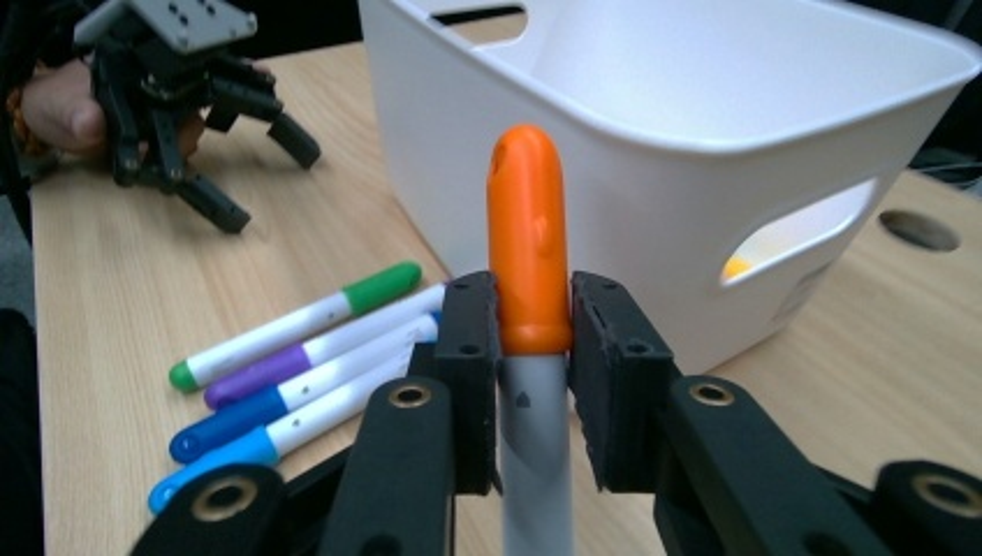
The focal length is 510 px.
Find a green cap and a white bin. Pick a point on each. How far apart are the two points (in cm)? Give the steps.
Green cap: pixel (394, 283), depth ≈ 28.2 cm
White bin: pixel (737, 116), depth ≈ 29.0 cm
Difference in the image plane ≈ 21.9 cm
Depth difference = 29.0 − 28.2 = 0.8 cm
Straight-line distance = √(difference in the image plane² + depth difference²) = √(21.9² + 0.8²) = 21.9 cm
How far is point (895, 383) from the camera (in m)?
0.257
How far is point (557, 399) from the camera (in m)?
0.097
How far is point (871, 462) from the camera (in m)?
0.225
